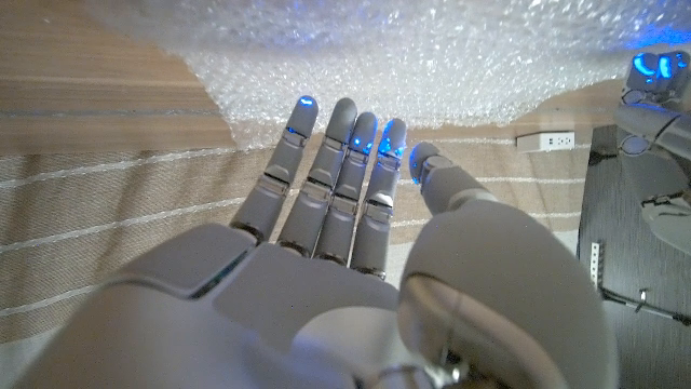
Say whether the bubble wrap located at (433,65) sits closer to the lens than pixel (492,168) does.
yes
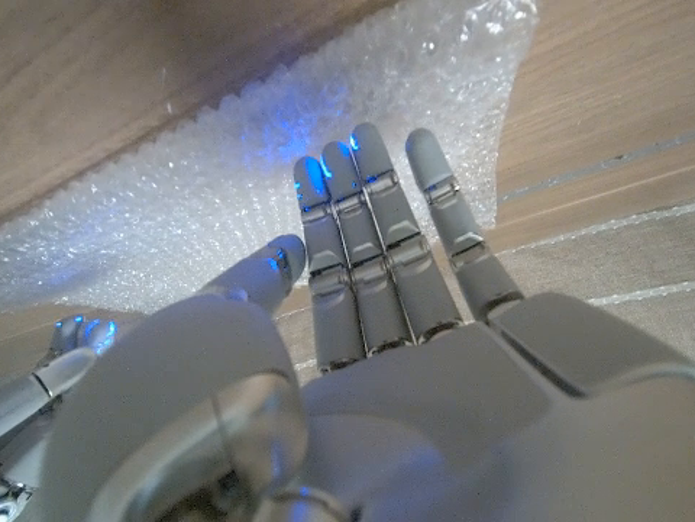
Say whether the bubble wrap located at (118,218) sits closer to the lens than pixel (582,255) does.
yes
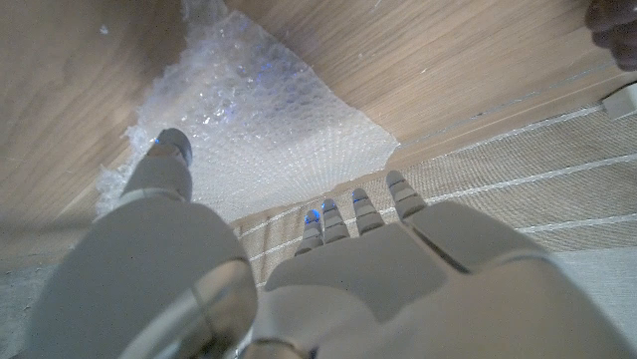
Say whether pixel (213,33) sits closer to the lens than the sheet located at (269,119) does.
yes
